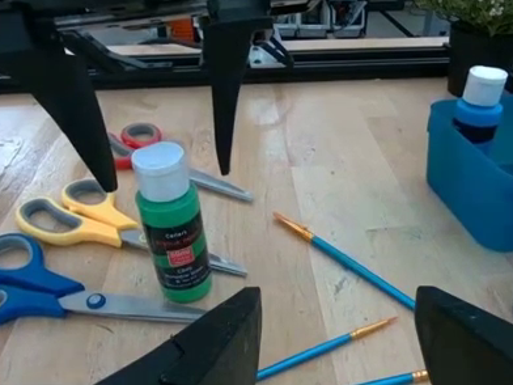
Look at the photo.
The forward distance from the fingertips along the approach axis to the yellow-handled scissors is 8.0 inches.
Measured from the camera, the green paint bottle at (x=168, y=194) is 8.7 inches away.
The remaining forward travel before the fingers are even with the blue paint bottle at (x=475, y=121) is 9.1 inches.
The straight-line distance between the gripper tips and the blue bin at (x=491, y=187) is 8.5 inches.
In this image, the yellow-handled scissors sit on the gripper's left.
